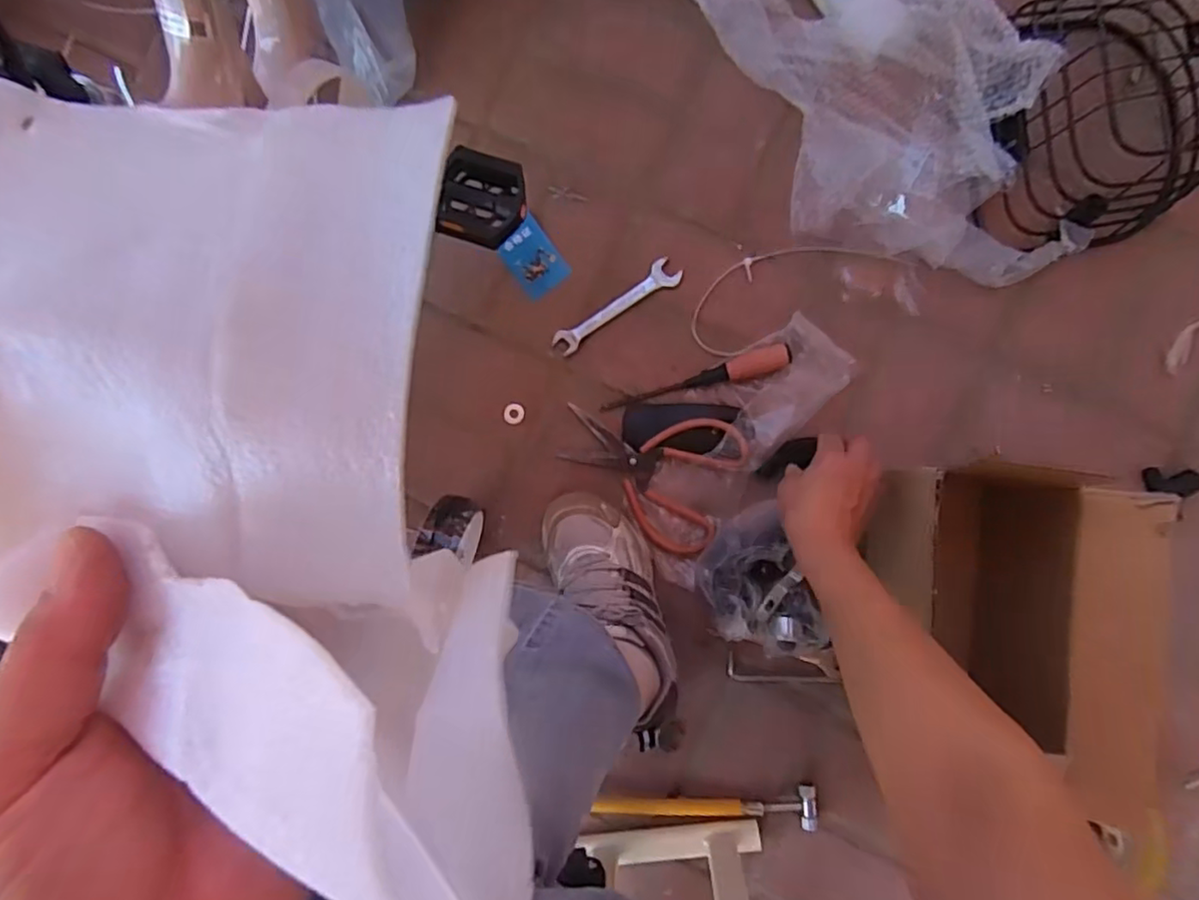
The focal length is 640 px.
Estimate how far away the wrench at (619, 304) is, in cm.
67.8
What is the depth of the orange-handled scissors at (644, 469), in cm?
66.0
